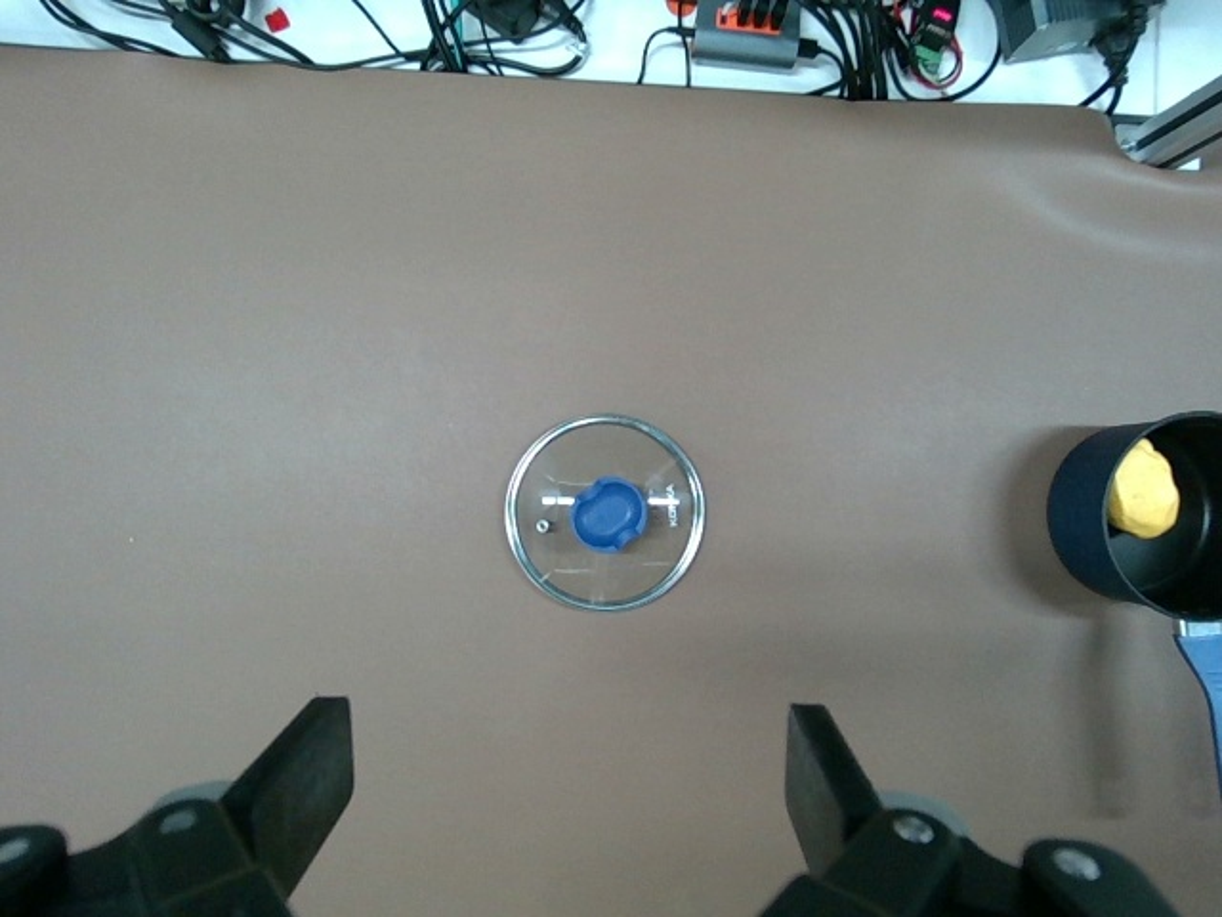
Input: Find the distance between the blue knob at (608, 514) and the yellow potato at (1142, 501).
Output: 45.9 cm
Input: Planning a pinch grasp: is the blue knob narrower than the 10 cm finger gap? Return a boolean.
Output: true
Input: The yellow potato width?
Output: 5.9 cm
